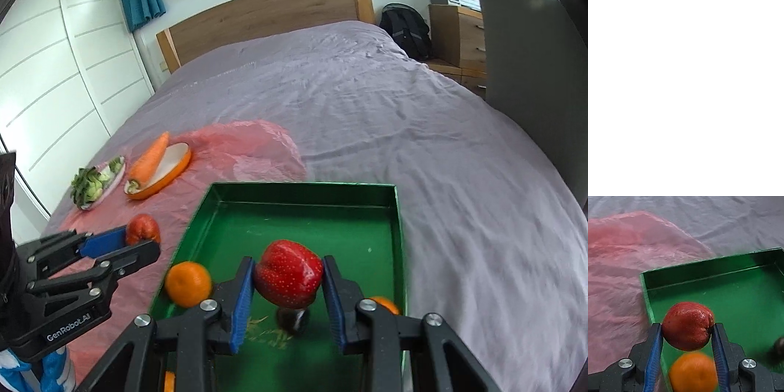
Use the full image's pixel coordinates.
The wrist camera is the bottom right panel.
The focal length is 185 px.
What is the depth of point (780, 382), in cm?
6.7
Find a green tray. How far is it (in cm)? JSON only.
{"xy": [715, 267], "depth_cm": 24.9}
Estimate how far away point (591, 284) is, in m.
0.243
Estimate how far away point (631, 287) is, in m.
0.241
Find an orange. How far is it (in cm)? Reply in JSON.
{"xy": [693, 375], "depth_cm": 13.7}
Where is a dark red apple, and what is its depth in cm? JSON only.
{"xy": [688, 326], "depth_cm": 10.7}
